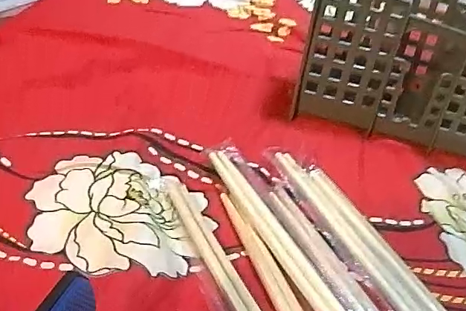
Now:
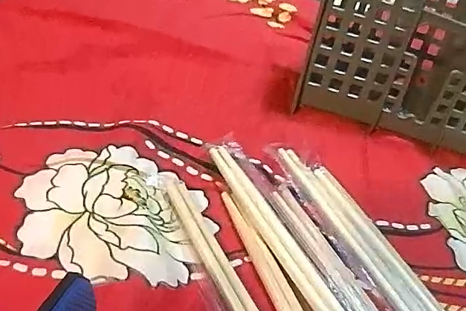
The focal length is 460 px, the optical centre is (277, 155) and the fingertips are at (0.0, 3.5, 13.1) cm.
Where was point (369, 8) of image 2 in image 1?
[360, 17]
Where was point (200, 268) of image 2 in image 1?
[198, 261]
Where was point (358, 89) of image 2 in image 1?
[353, 95]
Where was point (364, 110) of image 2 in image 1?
[359, 115]
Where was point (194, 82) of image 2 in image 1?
[196, 94]
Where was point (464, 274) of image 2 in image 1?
[457, 266]
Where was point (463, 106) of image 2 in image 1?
[456, 108]
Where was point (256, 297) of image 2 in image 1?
[251, 287]
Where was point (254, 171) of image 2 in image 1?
[252, 173]
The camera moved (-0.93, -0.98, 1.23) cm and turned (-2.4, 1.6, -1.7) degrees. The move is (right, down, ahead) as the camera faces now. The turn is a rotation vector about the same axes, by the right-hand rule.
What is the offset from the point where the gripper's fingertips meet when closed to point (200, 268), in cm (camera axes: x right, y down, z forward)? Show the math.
In image 1: (198, 261)
Lens distortion: small
With the camera's turn undone = (198, 261) rotated by (2.4, -1.6, 1.7) degrees = (183, 239)
Shift in y = 239 - 268 = -29 px
Pixels from centre = 239 - 155 = 84 px
Depth = (focal length * move down - pixels from centre * move ahead) / shift = (460 * (-0.98) - 84 * 1.23) / (-29) = (-450.8 - 103.32) / (-29) = -554.12 / (-29) = 19.1 cm
Right of the camera = (x - centre x) * depth / focal length = (200 - 277) * 19.1 / 460 = -3.2 cm
Down from the camera = (y - centre y) * depth / focal length = (268 - 155) * 19.1 / 460 = 4.7 cm
Offset = (right, down, depth) - fingertips = (-3.2, 4.7, 19.1) - (0.0, 3.5, 13.1) = (-3.2, 1.2, 6.0) cm
Between the fingers? no
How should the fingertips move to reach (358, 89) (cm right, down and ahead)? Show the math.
In image 1: (353, 95)
Lens distortion: small
With the camera's turn undone = (353, 95) rotated by (2.4, -1.6, 1.7) degrees = (342, 78)
Shift in x = 342 - 358 = -16 px
Pixels from centre = 342 - 277 = 65 px
Depth = (focal length * move right - pixels from centre * move ahead) / shift = (460 * (-0.93) - 65 * 1.23) / (-16) = (-427.8 - 79.95) / (-16) = -507.75 / (-16) = 31.7 cm
Right of the camera = (x - centre x) * depth / focal length = (358 - 277) * 31.7 / 460 = 5.6 cm
Down from the camera = (y - centre y) * depth / focal length = (89 - 155) * 31.7 / 460 = -4.5 cm
Offset = (right, down, depth) - fingertips = (5.6, -4.5, 31.7) - (0.0, 3.5, 13.1) = (5.6, -8.0, 18.6) cm
Between the fingers? no
